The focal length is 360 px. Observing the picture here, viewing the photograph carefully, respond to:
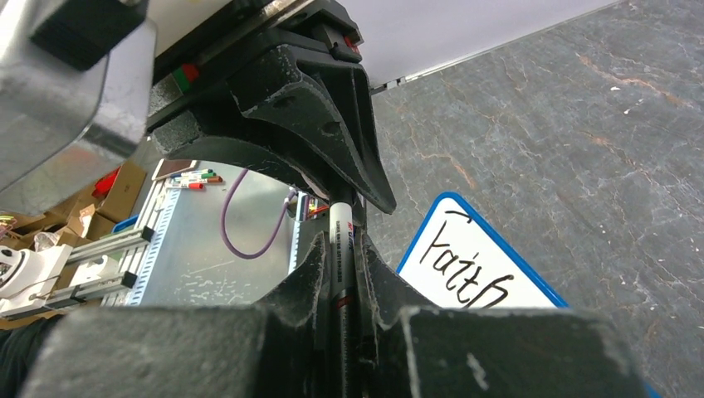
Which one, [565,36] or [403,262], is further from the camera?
[565,36]

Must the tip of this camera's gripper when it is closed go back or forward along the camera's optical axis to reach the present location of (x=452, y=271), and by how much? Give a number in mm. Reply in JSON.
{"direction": "forward", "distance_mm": 175}

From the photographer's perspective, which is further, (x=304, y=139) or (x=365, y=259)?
(x=304, y=139)

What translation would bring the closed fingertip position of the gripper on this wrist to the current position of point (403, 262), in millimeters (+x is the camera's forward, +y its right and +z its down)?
(235, 59, 50)

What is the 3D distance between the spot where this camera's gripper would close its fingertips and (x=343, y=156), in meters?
0.037

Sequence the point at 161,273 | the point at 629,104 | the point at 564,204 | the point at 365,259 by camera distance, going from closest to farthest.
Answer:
the point at 365,259 < the point at 564,204 < the point at 629,104 < the point at 161,273

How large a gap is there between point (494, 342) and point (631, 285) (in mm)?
439

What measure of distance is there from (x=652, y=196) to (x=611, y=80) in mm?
198

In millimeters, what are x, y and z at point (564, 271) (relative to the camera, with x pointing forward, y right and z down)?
(399, 240, 80)

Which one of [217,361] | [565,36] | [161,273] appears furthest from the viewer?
[161,273]

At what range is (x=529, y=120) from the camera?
1.746 feet

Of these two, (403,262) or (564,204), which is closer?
(403,262)

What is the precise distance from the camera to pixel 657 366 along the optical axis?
32.3 centimetres

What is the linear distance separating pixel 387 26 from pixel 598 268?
1.829 ft

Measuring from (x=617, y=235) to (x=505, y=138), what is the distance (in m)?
0.202

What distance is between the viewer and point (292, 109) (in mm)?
120

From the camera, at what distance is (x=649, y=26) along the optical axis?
0.530 metres

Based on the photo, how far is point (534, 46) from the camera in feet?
2.007

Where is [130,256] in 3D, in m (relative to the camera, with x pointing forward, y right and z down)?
(0.787, -0.484, 0.124)

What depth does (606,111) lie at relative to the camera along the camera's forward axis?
48.4 centimetres

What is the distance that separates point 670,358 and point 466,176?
29.5cm

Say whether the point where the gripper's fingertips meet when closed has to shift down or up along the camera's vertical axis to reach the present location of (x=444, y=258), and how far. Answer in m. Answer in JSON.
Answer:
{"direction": "down", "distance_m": 0.037}

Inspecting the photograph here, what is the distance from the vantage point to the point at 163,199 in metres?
0.860

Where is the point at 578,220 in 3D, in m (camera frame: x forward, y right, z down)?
(0.423, 0.271, 0.024)

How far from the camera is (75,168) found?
0.068m

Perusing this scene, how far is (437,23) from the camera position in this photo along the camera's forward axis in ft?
2.272

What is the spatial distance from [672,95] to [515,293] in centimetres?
39.9
